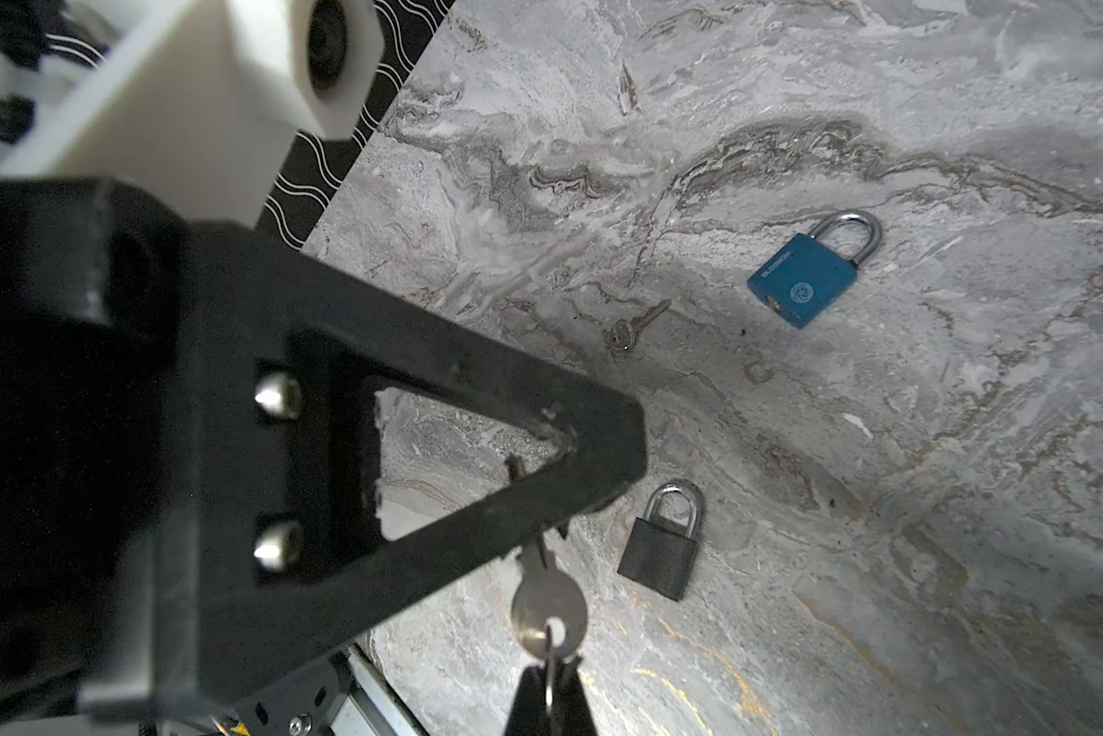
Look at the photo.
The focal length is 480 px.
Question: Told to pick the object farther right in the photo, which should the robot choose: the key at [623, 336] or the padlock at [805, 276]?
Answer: the padlock

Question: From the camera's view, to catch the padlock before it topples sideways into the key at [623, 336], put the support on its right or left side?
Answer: left

